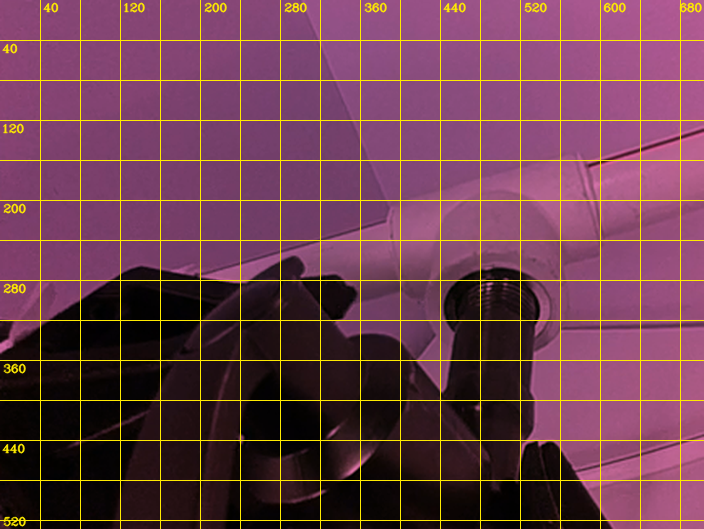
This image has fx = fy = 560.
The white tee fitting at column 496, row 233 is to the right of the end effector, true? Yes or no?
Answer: Yes.
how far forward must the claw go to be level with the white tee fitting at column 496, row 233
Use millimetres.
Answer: About 65mm.
